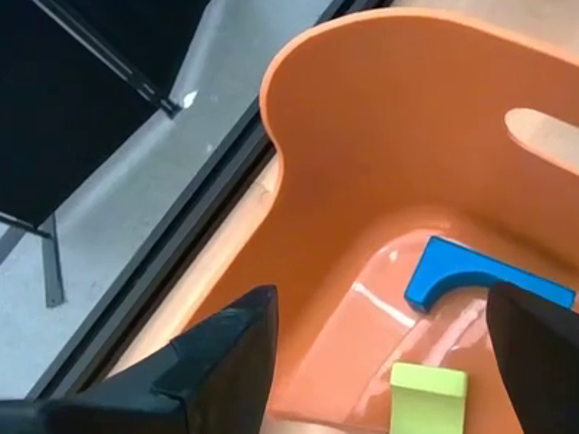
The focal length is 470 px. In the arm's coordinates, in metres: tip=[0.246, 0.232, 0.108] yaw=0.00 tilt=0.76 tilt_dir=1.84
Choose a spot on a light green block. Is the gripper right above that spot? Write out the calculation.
Light green block: at (428, 387)
Spot straight below the gripper: (421, 360)
Offset right in the picture ~ 0.004 m
Offset up in the picture ~ -0.013 m
Picture right, in the arm's axes = (cos(yaw), sin(yaw)) = (cos(0.00), sin(0.00)) = (1.000, 0.000)
Picture up, in the arm's axes = (-sin(yaw), cos(yaw)) = (0.000, 1.000)
Move = offset right * picture right + offset up * picture up = 0.004 * (1.000, 0.000) + (-0.013) * (0.000, 1.000) = (0.004, -0.013) m
Goal = tip + move = (0.246, 0.232) + (0.004, -0.013) = (0.250, 0.219) m
Length of the move = sqrt(0.004**2 + (-0.013)**2) = 0.014 m
Lined up (within 0.02 m)? 0.014 < 0.02, so yes
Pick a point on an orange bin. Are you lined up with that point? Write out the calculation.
Orange bin: at (394, 88)
Spot straight below the gripper: (421, 360)
Offset right in the picture ~ 0.004 m
Offset up in the picture ~ 0.075 m
Picture right, in the arm's axes = (cos(yaw), sin(yaw)) = (cos(0.00), sin(0.00)) = (1.000, 0.000)
Picture up, in the arm's axes = (-sin(yaw), cos(yaw)) = (0.000, 1.000)
Move = offset right * picture right + offset up * picture up = 0.004 * (1.000, 0.000) + 0.075 * (0.000, 1.000) = (0.004, 0.075) m
Goal = tip + move = (0.246, 0.232) + (0.004, 0.075) = (0.250, 0.307) m
Length of the move = sqrt(0.004**2 + 0.075**2) = 0.075 m
Lined up (within 0.02 m)? 0.075 >= 0.02, so no
